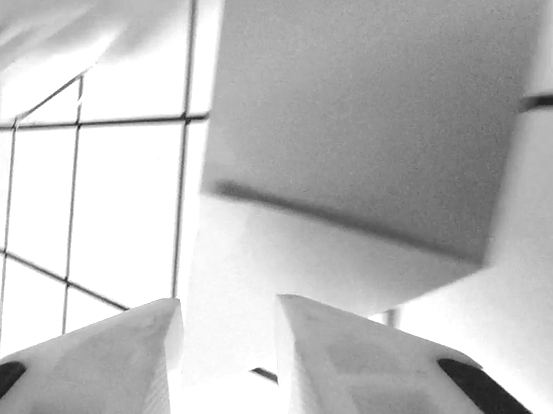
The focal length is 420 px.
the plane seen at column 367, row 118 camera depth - 5.5 inches
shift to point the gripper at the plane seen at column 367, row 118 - 1.9 inches to the right, 1.0 inches up
